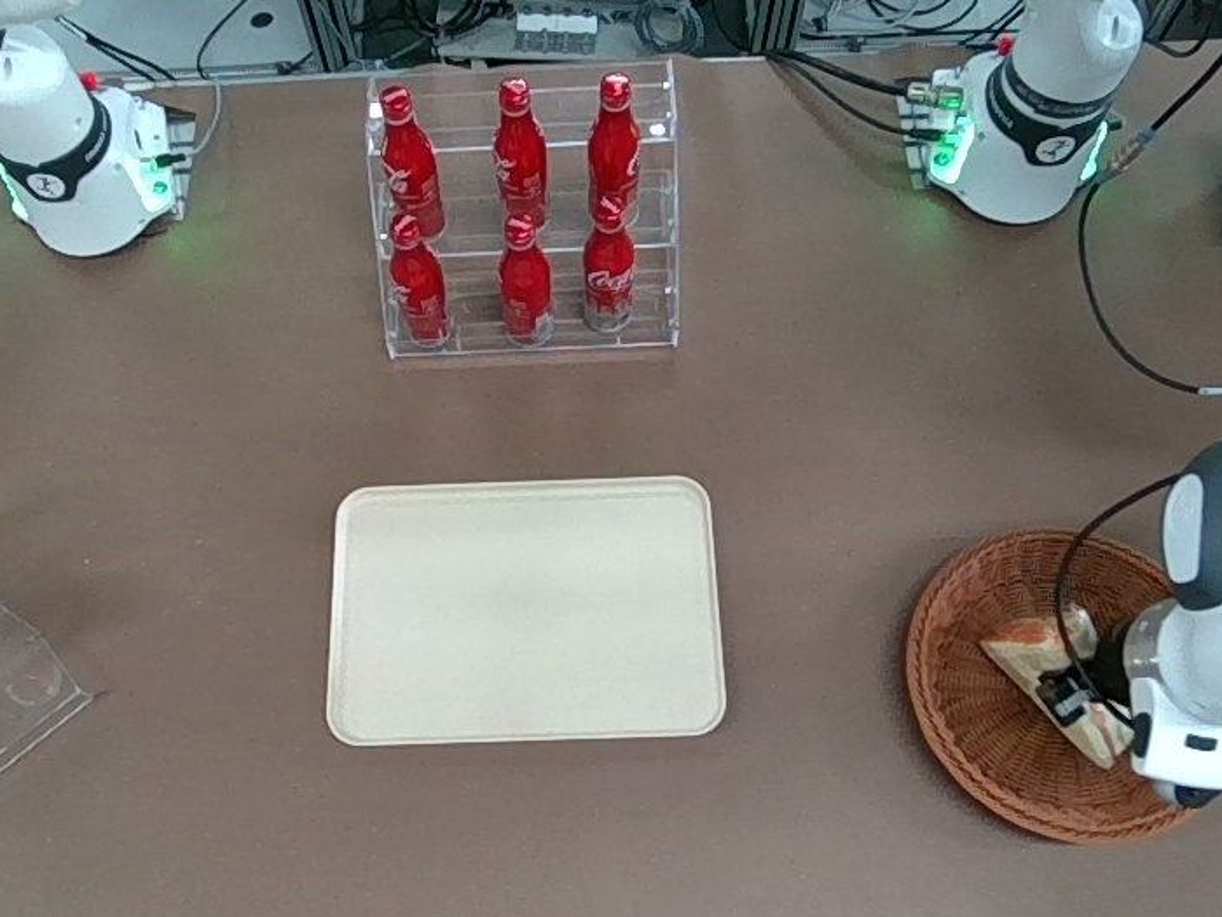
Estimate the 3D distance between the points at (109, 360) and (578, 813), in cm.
71.6
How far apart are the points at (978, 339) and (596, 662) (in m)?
0.545
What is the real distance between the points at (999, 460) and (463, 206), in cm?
64.8
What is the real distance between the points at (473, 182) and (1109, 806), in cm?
92.5
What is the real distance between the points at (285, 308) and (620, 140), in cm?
43.1
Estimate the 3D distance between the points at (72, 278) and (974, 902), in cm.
115.0
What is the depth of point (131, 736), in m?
1.090
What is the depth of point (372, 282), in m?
1.274
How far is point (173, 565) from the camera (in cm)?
115.8
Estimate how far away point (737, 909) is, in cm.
100.8
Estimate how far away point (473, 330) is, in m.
1.241
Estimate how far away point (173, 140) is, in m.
1.346
